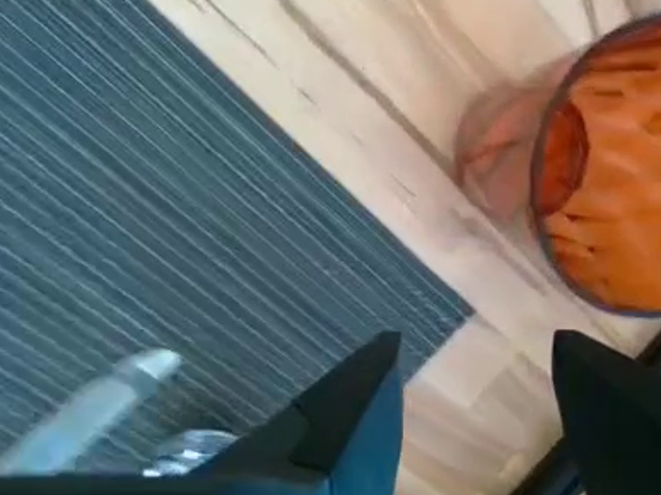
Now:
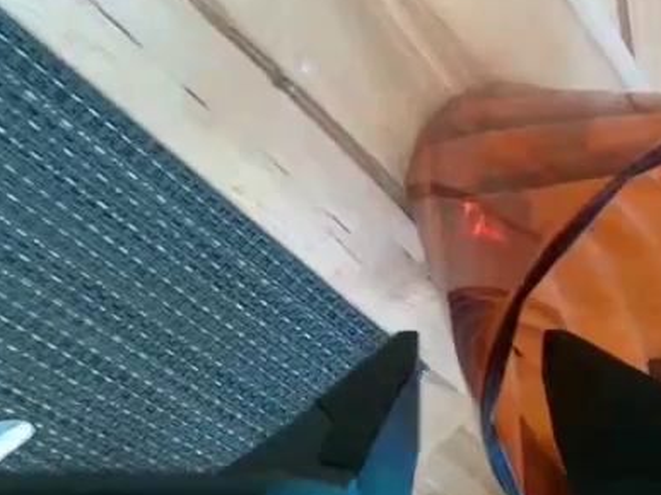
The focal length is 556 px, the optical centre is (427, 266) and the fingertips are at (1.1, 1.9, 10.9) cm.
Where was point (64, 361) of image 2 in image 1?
[206, 301]
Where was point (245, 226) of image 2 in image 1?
[340, 192]
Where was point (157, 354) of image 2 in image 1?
[273, 297]
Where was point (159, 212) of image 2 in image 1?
[280, 181]
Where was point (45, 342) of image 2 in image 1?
[194, 285]
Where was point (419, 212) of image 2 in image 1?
[463, 181]
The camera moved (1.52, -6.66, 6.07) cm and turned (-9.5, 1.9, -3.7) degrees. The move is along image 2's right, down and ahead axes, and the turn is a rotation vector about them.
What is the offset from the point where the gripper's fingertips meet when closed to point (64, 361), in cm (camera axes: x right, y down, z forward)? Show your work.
Match in image 1: (206, 301)
Lens distortion: small
With the camera's turn undone = (206, 301) rotated by (9.5, -1.9, 3.7) degrees = (184, 193)
Parallax in y = 193 - 361 = -168 px
Pixels from centre = 193 - 266 = -73 px
Depth = (focal length · move down - pixels from centre · move ahead) / parallax = (556 · (-6.66) - (-73) · 6.07) / (-168) = (-3702.96 - (-443.11)) / (-168) = -3259.85 / (-168) = 19.4 cm
Right of the camera = (x - centre x) · depth / focal length = (64 - 427) · 19.4 / 556 = -12.7 cm
Down from the camera = (y - centre y) · depth / focal length = (361 - 266) · 19.4 / 556 = 3.3 cm
From the fingertips = (right, down, depth) - fingertips = (-12.7, 3.3, 19.4) - (1.1, 1.9, 10.9) = (-13.8, 1.4, 8.5) cm
Between the fingers? no
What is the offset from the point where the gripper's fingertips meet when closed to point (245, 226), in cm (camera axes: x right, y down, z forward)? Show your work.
Match in image 1: (340, 192)
Lens distortion: small
With the camera's turn undone = (340, 192) rotated by (9.5, -1.9, 3.7) degrees = (326, 88)
Parallax in y = 88 - 226 = -138 px
Pixels from centre = 88 - 266 = -178 px
Depth = (focal length · move down - pixels from centre · move ahead) / parallax = (556 · (-6.66) - (-178) · 6.07) / (-138) = (-3702.96 - (-1080.46)) / (-138) = -2622.5 / (-138) = 19.0 cm
Right of the camera = (x - centre x) · depth / focal length = (245 - 427) · 19.0 / 556 = -6.2 cm
Down from the camera = (y - centre y) · depth / focal length = (226 - 266) · 19.0 / 556 = -1.4 cm
From the fingertips = (right, down, depth) - fingertips = (-6.2, -1.4, 19.0) - (1.1, 1.9, 10.9) = (-7.3, -3.3, 8.1) cm
Between the fingers? no
